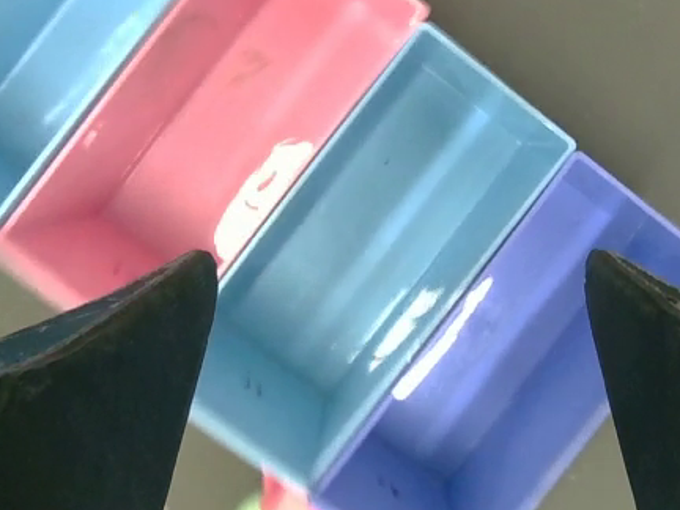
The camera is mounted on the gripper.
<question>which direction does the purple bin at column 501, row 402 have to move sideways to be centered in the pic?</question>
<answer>left</answer>
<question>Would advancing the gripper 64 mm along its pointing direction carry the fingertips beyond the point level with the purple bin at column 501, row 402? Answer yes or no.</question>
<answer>yes</answer>
